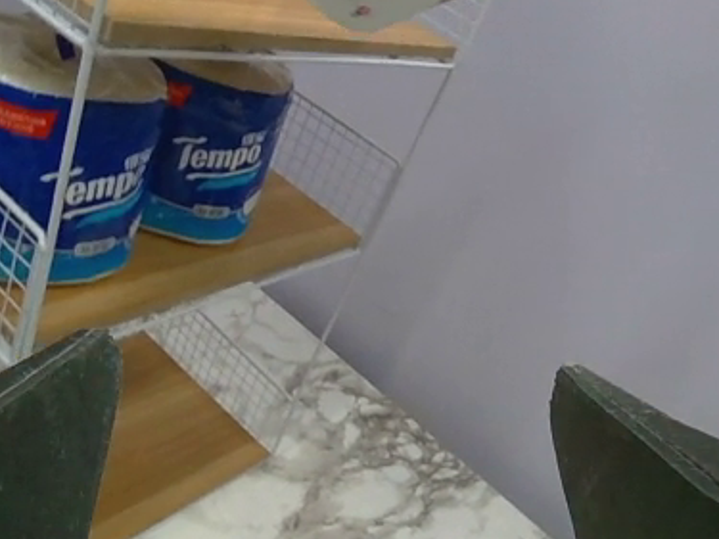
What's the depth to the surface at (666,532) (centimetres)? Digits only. 10.1
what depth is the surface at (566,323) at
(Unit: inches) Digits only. 29.6
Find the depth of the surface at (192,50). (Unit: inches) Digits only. 13.0
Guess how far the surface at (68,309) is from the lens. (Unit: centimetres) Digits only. 39.6
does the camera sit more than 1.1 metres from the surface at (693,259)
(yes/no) No
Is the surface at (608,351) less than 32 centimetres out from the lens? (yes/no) No
